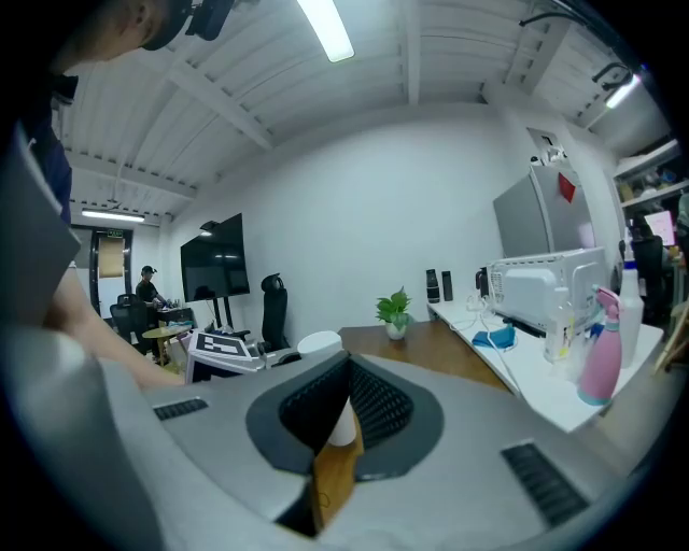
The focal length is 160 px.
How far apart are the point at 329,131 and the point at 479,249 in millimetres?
1706

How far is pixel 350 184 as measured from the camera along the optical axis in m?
1.267

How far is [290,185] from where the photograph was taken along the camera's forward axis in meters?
1.429

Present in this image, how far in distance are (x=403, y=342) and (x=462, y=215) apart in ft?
3.434

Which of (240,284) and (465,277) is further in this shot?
(240,284)

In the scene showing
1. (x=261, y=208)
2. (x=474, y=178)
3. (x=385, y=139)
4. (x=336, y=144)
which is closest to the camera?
(x=474, y=178)

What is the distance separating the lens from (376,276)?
1225 millimetres

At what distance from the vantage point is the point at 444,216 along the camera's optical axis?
1.075 m

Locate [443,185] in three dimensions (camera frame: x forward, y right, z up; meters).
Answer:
(1.065, 0.750, 0.678)

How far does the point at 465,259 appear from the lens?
103.9cm

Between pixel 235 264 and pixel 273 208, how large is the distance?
2.204ft

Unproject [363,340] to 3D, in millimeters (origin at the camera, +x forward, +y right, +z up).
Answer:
(708, 79, -307)

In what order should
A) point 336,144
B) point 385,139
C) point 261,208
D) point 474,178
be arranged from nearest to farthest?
point 474,178, point 385,139, point 336,144, point 261,208

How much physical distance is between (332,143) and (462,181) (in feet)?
3.924

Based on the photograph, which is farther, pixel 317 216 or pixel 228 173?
pixel 228 173

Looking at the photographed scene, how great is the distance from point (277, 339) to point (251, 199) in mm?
1489

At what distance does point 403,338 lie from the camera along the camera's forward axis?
2.156ft

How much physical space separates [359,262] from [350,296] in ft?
0.924

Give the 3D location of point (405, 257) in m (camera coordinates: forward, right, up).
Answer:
(1.163, 0.438, 0.114)

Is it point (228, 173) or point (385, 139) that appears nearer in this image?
point (385, 139)

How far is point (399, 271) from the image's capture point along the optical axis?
1176mm

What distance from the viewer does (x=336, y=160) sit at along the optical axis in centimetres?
129.7

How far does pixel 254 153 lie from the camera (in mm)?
1574
